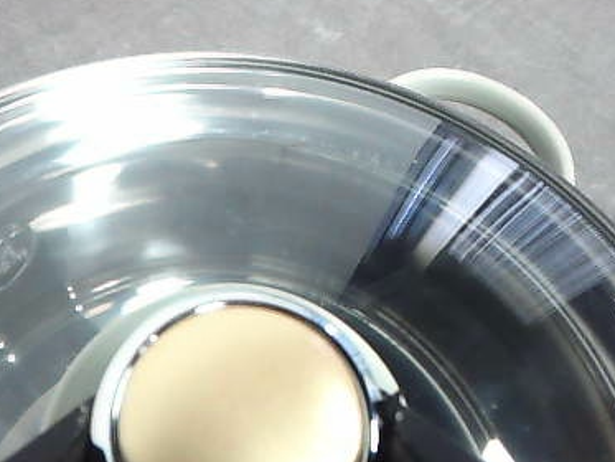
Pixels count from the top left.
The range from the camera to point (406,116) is 0.21 metres.
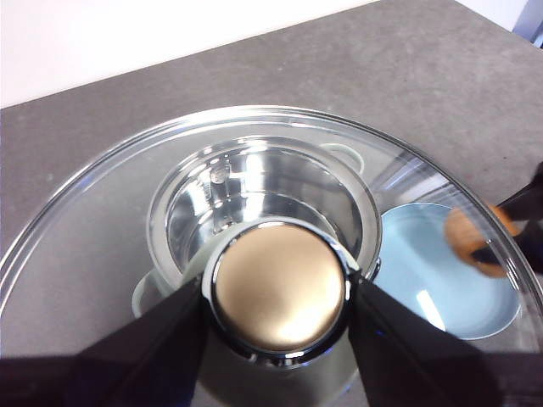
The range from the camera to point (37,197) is 0.58 metres.
